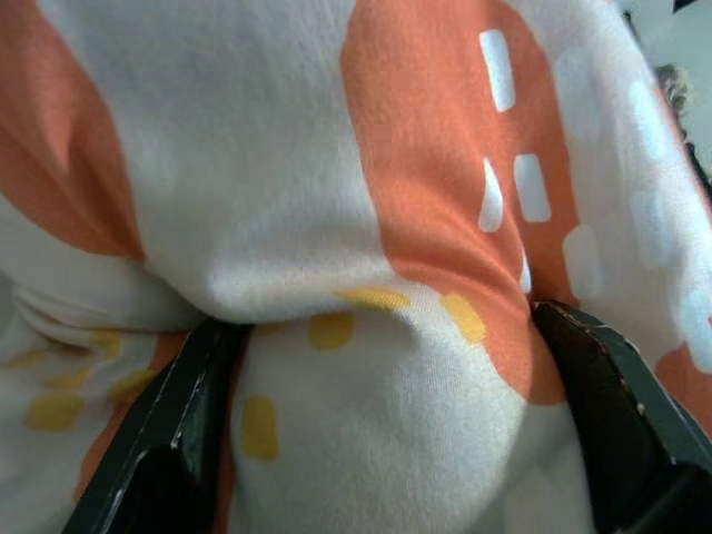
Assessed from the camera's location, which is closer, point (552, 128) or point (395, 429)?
point (395, 429)

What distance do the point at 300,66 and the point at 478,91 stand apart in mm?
38

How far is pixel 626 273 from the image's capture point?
9.2 centimetres

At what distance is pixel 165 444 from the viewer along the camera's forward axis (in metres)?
0.064

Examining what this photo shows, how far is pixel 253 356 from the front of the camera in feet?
0.258

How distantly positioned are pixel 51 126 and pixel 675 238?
0.107 metres

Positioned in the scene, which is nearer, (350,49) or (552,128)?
(350,49)

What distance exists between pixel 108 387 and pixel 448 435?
0.065 meters

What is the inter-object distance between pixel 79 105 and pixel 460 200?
5.8 cm

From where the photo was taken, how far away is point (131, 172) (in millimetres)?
64

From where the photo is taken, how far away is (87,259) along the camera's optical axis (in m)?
0.078

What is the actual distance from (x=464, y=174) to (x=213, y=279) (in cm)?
4.4

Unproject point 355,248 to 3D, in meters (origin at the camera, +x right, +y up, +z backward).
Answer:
(-0.001, 0.002, -0.072)

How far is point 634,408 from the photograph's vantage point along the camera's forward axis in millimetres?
69

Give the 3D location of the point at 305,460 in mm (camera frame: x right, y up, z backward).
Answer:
(-8, -30, -69)

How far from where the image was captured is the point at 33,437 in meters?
0.083

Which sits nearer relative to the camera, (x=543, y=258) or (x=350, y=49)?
(x=350, y=49)

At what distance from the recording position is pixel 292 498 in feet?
0.225

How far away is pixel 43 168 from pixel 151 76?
0.075 feet

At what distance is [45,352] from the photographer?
9.2 centimetres

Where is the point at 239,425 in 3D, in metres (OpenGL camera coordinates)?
(-0.020, -0.027, -0.075)
